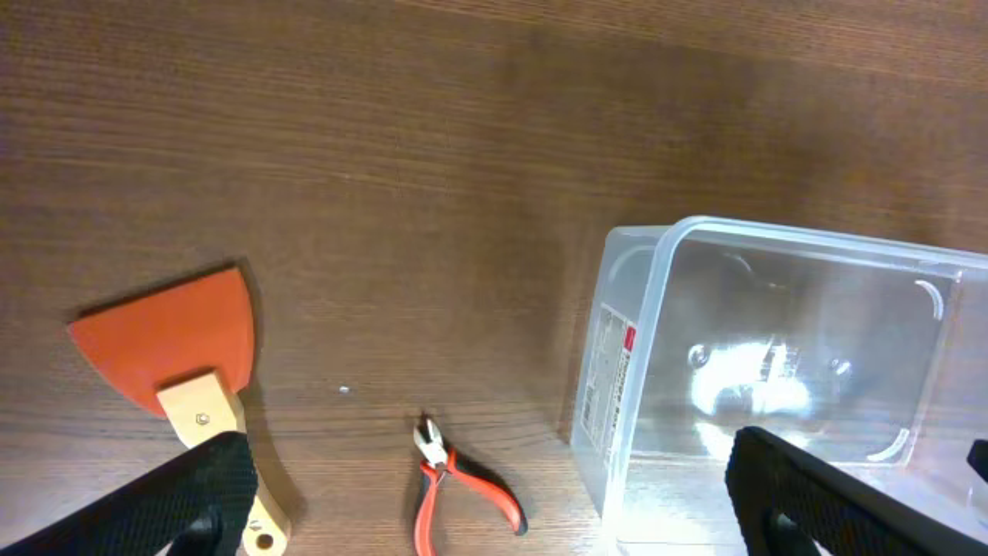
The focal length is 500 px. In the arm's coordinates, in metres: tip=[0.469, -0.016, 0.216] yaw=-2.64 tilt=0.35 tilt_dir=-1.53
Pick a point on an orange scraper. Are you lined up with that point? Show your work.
Orange scraper: at (165, 345)
Going straight down, the gripper lands at: (434, 281)
Error right in the image ≈ -0.157 m
Error up in the image ≈ -0.035 m
Image right, in the arm's axes = (cos(yaw), sin(yaw)) = (cos(-2.64), sin(-2.64)) = (-0.877, -0.481)
Image up, in the arm's axes = (-sin(yaw), cos(yaw)) = (0.481, -0.877)
Move = error right × image right + error up × image up = -0.157 × (-0.877, -0.481) + (-0.035) × (0.481, -0.877) = (0.121, 0.106) m
Goal = tip + move = (0.469, -0.016) + (0.121, 0.106) = (0.590, 0.090) m
Length of the move = √(0.121² + 0.106²) = 0.161 m
Lined up (within 0.02 m)? 0.161 ≥ 0.02, so no
